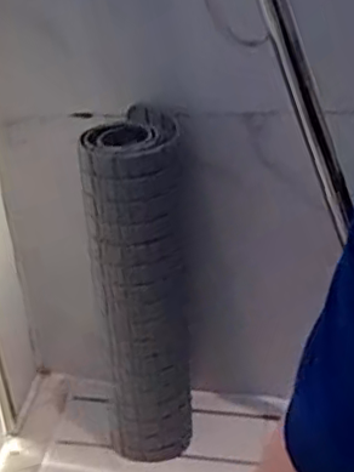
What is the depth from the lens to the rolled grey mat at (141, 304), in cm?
77.4
